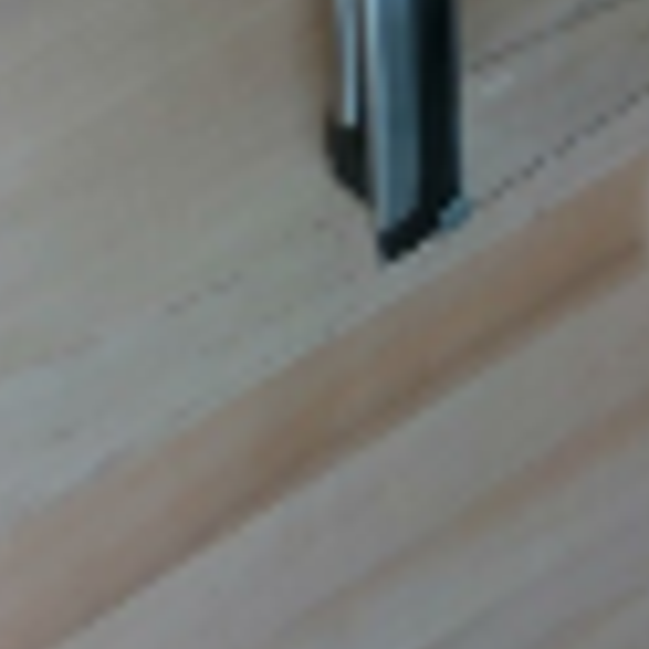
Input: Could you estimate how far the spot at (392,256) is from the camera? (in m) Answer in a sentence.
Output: The depth is 0.378m.
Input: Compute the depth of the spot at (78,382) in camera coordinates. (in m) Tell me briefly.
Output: Somewhere near 0.381m.
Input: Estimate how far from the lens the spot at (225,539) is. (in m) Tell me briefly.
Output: 0.424m.
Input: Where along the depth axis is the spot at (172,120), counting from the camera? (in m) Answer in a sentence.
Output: I'd say 0.373m.
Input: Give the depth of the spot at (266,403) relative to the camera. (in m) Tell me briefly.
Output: About 0.417m from the camera.
